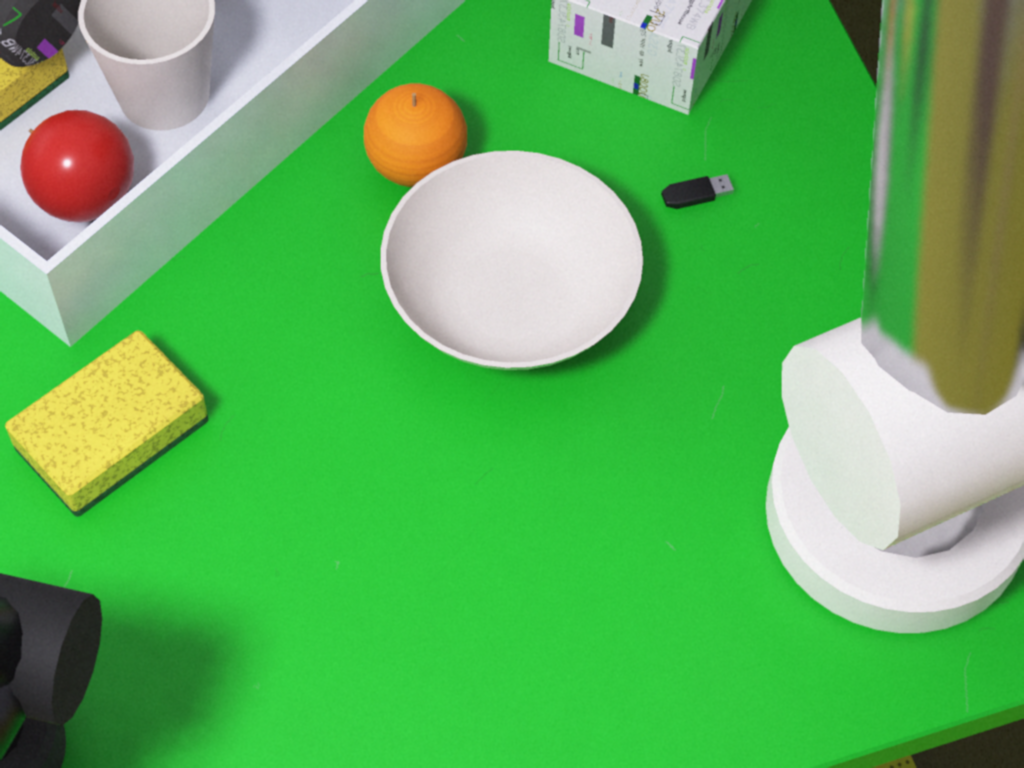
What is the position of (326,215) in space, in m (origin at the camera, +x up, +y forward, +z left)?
(0.101, 1.195, 0.111)

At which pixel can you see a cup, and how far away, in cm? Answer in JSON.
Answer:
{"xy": [148, 36], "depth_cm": 122.9}

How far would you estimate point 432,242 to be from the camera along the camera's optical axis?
3.827ft

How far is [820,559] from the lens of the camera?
104.4cm

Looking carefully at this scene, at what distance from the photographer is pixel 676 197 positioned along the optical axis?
119.7 centimetres

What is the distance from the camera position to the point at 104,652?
3.437ft

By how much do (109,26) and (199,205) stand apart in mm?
132

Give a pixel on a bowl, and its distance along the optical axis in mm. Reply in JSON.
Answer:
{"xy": [511, 259], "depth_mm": 1176}

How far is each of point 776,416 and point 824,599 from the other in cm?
12.0

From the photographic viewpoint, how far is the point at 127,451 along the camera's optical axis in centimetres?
107.8

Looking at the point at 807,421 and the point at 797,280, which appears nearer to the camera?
the point at 807,421

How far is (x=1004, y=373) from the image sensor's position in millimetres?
921

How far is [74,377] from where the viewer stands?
1100mm

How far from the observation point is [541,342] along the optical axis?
1.15m

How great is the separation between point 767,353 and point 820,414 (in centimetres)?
17.3

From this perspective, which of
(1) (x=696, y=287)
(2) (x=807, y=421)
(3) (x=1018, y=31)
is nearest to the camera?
(3) (x=1018, y=31)

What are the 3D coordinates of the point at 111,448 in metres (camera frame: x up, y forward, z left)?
(-0.035, 1.078, 0.217)

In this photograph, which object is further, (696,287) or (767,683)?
(696,287)

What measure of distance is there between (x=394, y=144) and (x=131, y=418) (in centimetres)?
22.5
